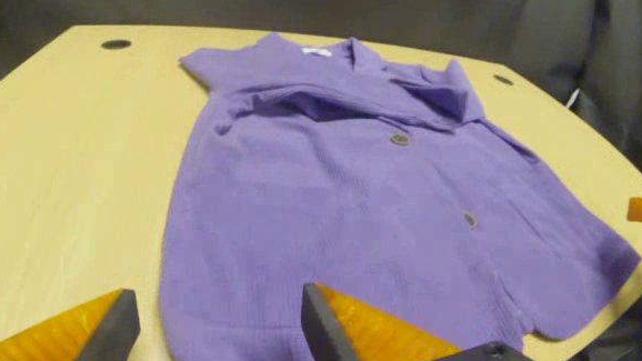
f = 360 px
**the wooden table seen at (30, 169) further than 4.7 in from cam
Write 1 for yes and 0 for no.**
1

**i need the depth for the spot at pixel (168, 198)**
10.8 in

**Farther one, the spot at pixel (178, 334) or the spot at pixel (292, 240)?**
the spot at pixel (292, 240)

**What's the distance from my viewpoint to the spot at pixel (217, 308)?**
8.1 in

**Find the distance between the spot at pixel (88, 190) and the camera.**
9.9 in

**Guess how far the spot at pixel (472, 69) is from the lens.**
33.9 in

